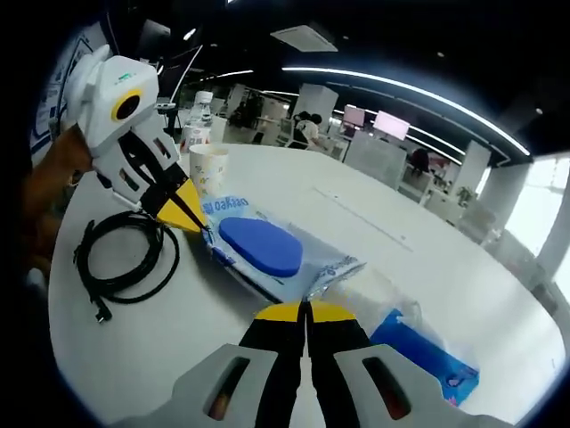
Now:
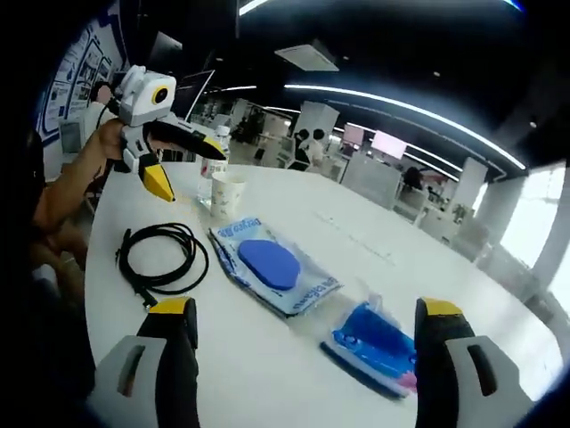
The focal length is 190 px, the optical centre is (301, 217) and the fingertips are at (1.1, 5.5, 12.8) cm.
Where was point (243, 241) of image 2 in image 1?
[226, 218]
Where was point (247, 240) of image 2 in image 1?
[230, 217]
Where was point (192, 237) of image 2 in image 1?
[161, 224]
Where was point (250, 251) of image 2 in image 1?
[236, 230]
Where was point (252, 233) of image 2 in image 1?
[238, 212]
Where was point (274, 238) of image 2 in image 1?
[265, 218]
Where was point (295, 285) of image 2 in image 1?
[299, 270]
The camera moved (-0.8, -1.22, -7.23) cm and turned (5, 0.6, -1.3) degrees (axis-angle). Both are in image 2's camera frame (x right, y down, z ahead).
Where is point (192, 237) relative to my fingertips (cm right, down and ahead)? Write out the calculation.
Match in image 1: (161, 224)
Lens distortion: too large to triangulate
Depth ≈ 26.0 cm
Right of the camera ≈ -17.0 cm
Down from the camera ≈ 3.1 cm
Offset = (right, down, depth) − fingertips = (-17.0, 3.1, 26.0) − (1.1, 5.5, 12.8) = (-18.1, -2.4, 13.2) cm
Between the fingers? no
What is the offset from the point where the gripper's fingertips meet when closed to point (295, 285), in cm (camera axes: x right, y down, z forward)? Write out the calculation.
Match in image 1: (299, 270)
Lens distortion: small
Without the rotation = (299, 270) rotated by (-5, -0.6, 1.3) degrees = (295, 288)
Shift in y = 288 − 285 = 3 px, too small to triangulate
Depth ≈ 25.2 cm
Right of the camera ≈ -0.9 cm
Down from the camera ≈ 9.5 cm
Offset = (right, down, depth) − fingertips = (-0.9, 9.5, 25.2) − (1.1, 5.5, 12.8) = (-2.0, 4.0, 12.4) cm
Between the fingers? no
